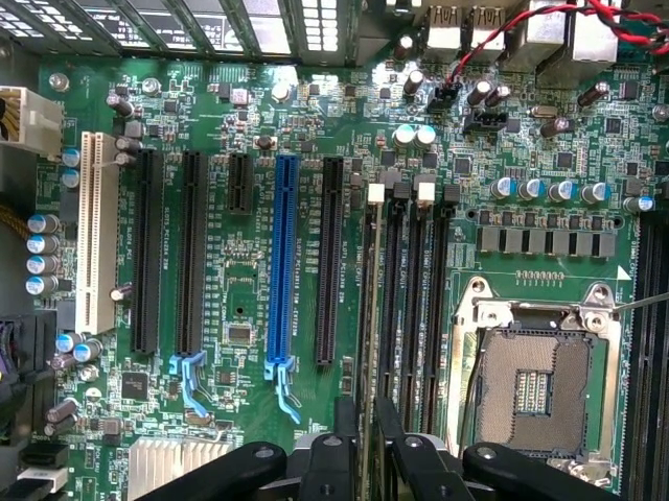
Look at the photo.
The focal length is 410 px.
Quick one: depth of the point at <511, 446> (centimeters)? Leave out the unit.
18.7
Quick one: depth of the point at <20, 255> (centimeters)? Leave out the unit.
18.5
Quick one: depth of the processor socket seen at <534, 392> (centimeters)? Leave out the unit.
18.7
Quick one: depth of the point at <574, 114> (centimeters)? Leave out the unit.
18.5
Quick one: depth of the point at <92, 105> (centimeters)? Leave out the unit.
18.6
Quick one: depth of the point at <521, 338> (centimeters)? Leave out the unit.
18.6
